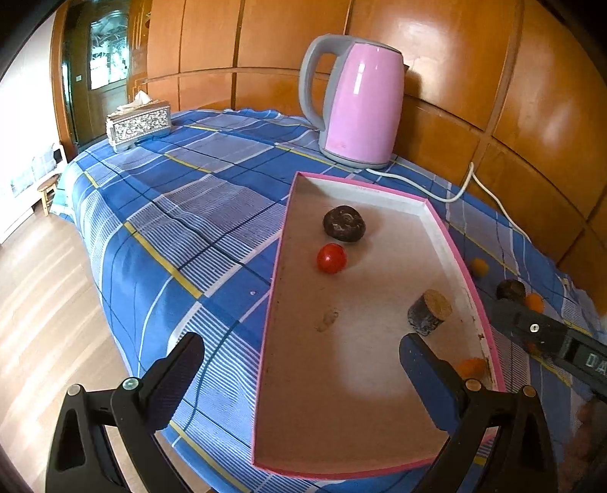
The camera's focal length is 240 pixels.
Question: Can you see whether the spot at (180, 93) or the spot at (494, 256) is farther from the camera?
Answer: spot at (180, 93)

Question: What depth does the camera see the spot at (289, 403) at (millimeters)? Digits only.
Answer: 125

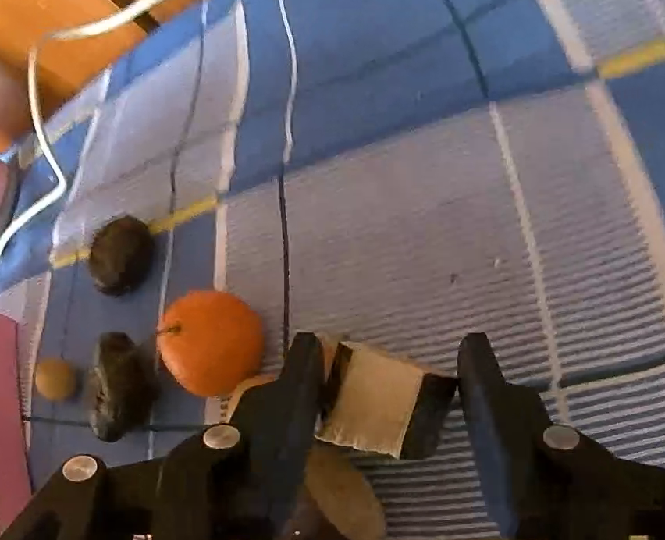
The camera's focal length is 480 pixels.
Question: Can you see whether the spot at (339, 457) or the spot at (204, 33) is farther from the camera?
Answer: spot at (204, 33)

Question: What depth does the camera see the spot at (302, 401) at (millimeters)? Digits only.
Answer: 96

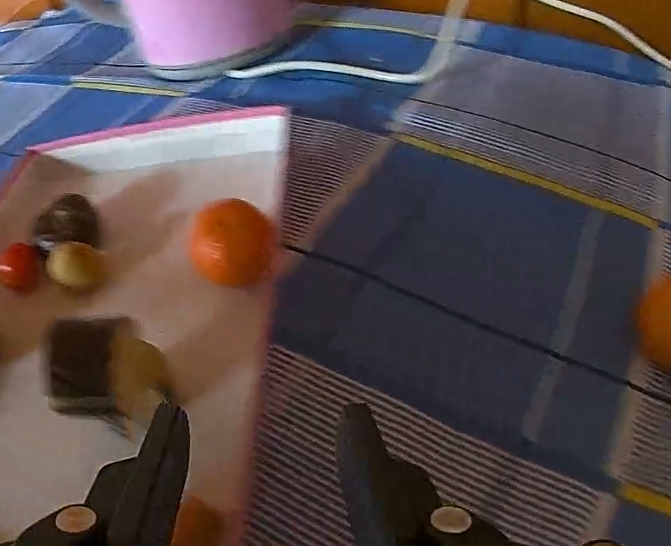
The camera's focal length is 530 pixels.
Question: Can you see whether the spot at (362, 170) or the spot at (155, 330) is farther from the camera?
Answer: spot at (362, 170)

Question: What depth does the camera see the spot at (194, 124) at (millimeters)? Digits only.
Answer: 309

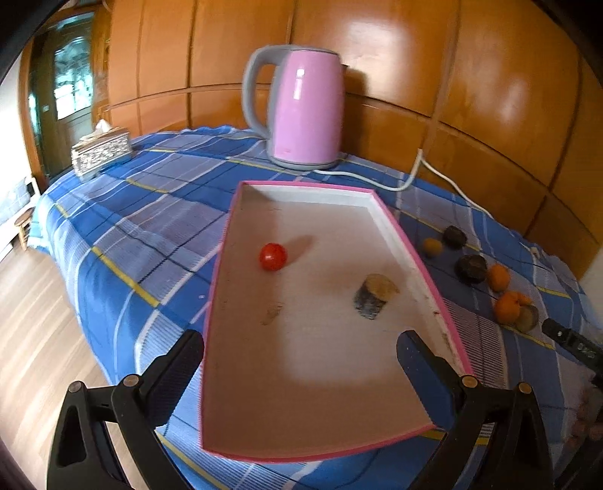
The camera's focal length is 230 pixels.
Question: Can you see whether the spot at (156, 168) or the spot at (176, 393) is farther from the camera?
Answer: spot at (156, 168)

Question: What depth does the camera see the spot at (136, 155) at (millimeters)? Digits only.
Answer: 483

